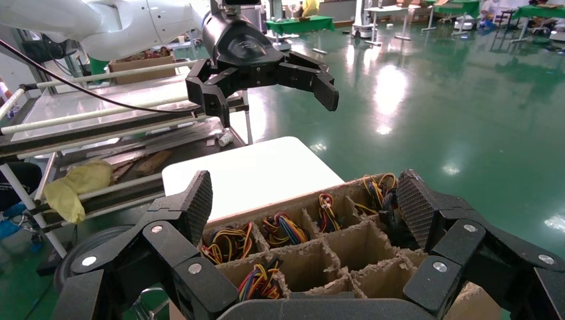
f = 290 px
Q: Estimate the distance from the camera to the cardboard box located at 346,251. Use millimeters. Leave out the unit.
A: 503
Q: How far is point 92,111 from the cardboard box located at 346,251? Use millimeters. Leave out the unit.
A: 1228
Q: What's the z-distance of point 92,111 from the camera? Use millimeters. Leave out the unit.
A: 1222
